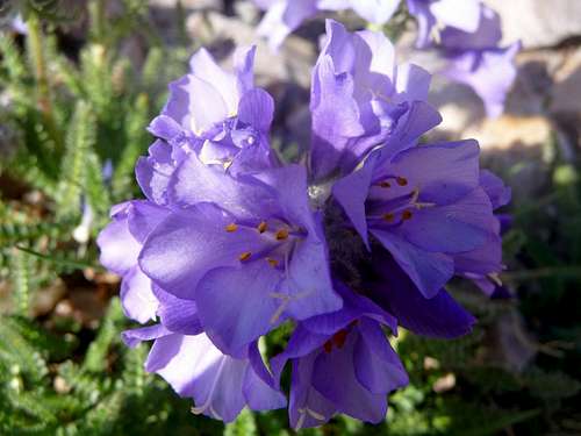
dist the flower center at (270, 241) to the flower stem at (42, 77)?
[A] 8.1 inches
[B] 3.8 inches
B
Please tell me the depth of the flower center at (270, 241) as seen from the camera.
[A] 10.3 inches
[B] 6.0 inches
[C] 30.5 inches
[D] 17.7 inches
B
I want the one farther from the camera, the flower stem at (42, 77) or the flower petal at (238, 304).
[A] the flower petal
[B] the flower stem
B
